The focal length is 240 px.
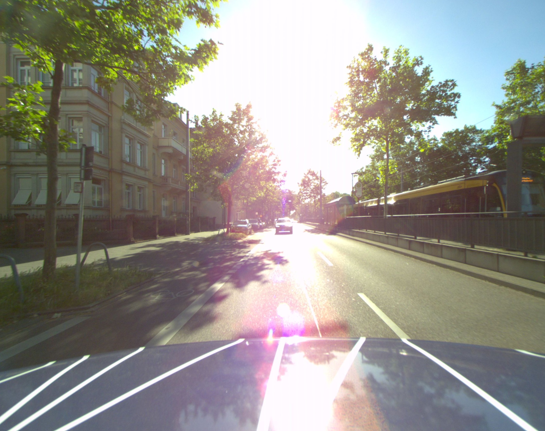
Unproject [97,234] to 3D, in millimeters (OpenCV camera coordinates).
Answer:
(-10651, 1203, 14937)

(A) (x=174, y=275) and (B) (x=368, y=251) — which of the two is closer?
(A) (x=174, y=275)

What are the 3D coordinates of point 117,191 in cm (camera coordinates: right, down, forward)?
(-1187, -179, 1874)

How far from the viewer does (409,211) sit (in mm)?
16535

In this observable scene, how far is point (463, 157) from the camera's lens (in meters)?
35.8

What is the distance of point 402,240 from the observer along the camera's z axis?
34.8ft

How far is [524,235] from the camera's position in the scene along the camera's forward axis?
15.5ft

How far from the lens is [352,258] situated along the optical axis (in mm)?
9496

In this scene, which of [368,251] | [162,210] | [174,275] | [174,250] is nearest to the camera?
[174,275]

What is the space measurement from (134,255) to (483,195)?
16.3 metres

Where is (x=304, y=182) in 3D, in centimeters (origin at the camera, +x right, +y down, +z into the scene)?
(611, -609, 4346)

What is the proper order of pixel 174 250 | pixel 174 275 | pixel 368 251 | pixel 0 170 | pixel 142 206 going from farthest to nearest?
1. pixel 142 206
2. pixel 0 170
3. pixel 174 250
4. pixel 368 251
5. pixel 174 275

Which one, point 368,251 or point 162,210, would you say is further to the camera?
point 162,210

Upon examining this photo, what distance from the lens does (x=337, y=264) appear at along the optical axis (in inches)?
339

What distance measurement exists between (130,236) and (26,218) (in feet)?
16.4

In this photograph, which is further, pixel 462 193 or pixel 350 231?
pixel 350 231

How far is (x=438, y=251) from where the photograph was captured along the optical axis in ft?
24.2

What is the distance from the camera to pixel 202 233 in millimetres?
25577

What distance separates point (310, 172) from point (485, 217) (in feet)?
115

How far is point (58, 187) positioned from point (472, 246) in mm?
22730

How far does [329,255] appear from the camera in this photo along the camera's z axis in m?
10.7

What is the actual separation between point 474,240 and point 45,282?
10132 mm

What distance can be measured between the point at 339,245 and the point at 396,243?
433 centimetres
